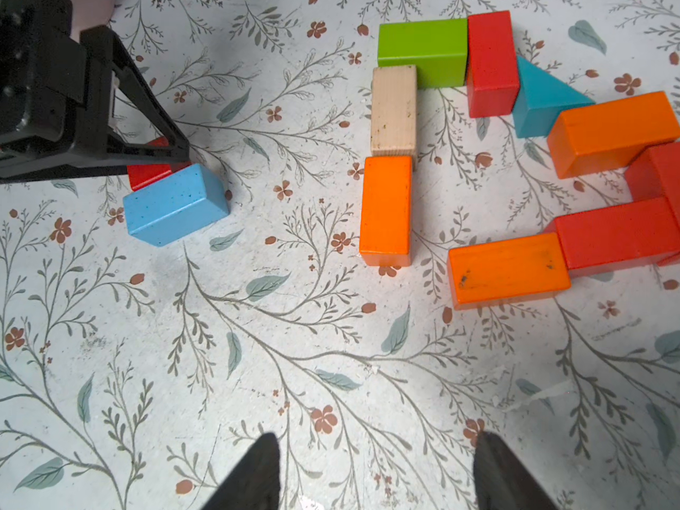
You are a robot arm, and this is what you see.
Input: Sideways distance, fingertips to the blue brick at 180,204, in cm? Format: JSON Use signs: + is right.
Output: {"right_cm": -13}
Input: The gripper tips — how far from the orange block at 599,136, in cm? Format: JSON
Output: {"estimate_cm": 20}
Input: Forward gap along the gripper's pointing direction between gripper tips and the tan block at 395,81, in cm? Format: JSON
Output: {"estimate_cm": 20}
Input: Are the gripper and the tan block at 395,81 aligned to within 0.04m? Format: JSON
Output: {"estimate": false}
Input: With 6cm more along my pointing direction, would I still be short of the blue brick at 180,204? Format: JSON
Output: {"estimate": true}
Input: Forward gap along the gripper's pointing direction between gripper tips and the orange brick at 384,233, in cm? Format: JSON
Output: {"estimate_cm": 13}
